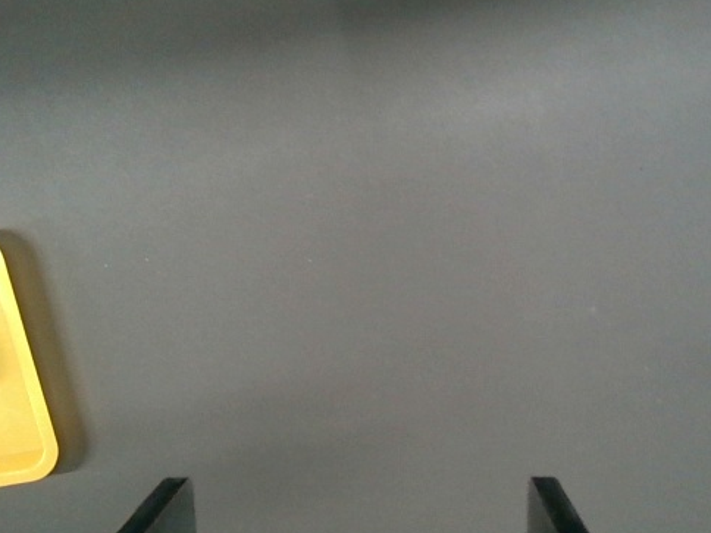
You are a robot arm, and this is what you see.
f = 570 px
How far does the point at (141,338) lie from the point of view of this shot?
A. 1202 mm
B. 598 mm
C. 848 mm
=> B
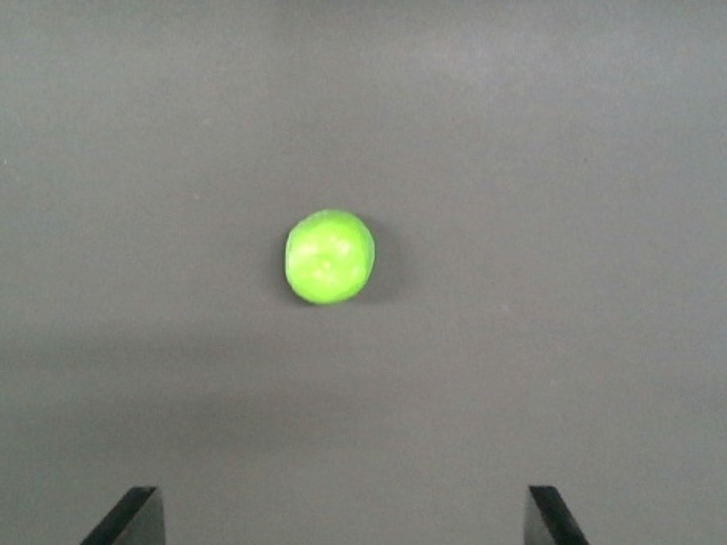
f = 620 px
How far does the point at (540,34) lie from the point of view of this shot?
A. 257 mm
B. 514 mm
C. 128 mm
=> B
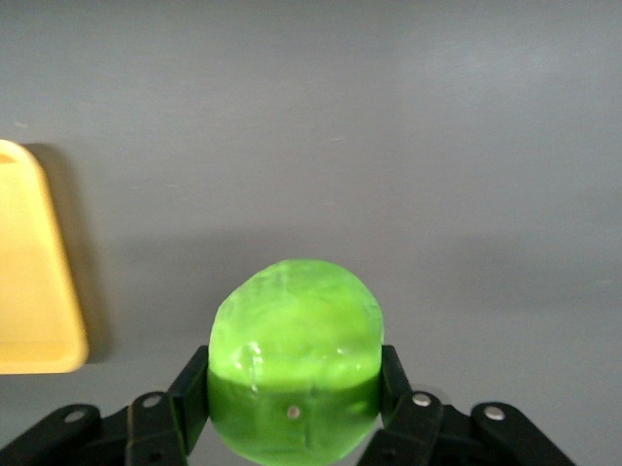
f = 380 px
How far does the point at (530,433) lie from the point of view of this shot?
A. 95 mm
B. 134 mm
C. 67 mm
D. 48 mm
=> A
